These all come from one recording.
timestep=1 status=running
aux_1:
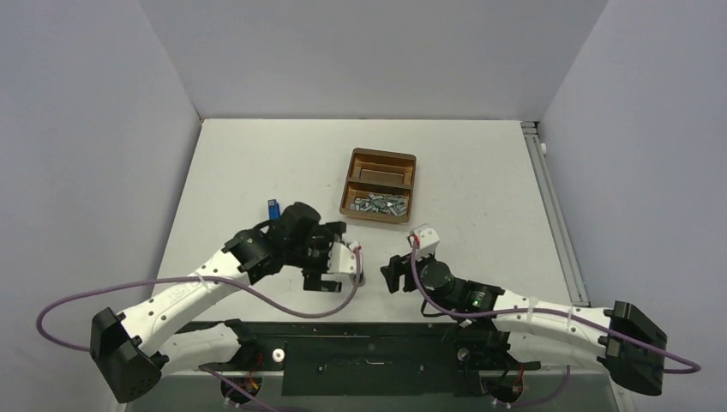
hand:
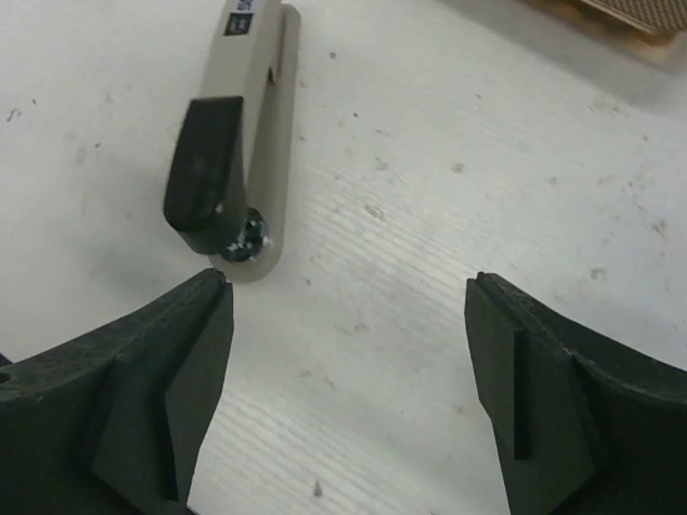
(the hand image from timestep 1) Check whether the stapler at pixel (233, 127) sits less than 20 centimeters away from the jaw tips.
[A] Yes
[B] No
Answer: [A] Yes
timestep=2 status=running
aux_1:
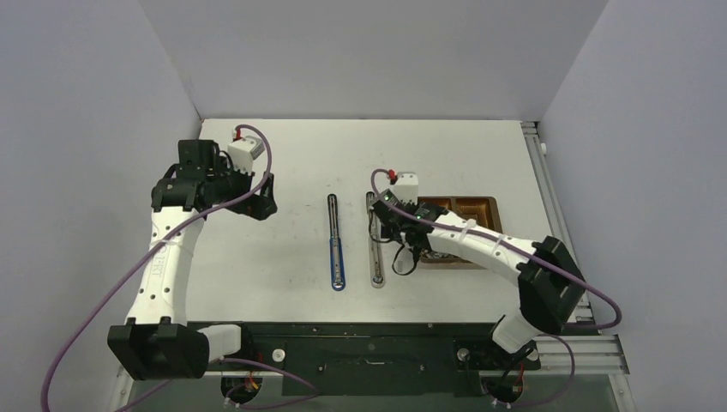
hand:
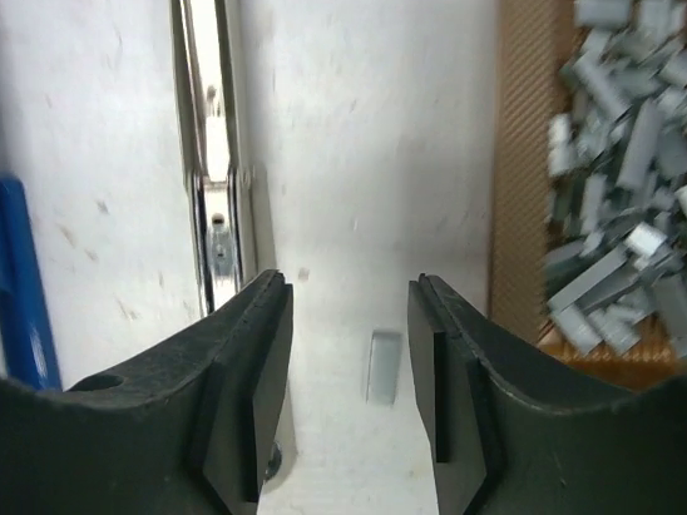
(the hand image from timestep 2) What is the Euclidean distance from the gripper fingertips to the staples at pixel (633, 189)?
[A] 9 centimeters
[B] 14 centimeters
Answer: [B] 14 centimeters
